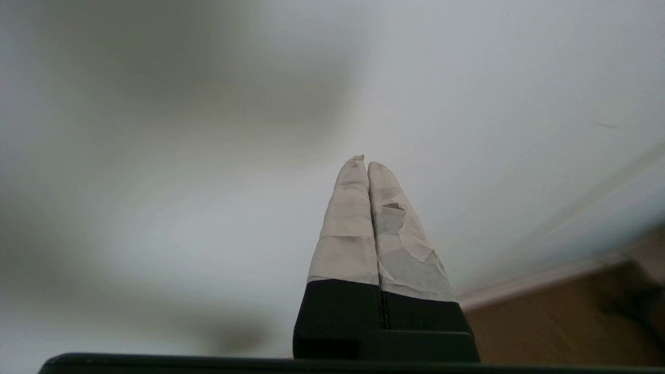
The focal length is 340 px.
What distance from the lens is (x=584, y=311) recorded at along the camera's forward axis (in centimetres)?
135.5

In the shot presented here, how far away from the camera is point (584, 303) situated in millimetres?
1378

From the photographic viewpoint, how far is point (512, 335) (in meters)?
1.217

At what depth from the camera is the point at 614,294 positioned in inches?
56.52
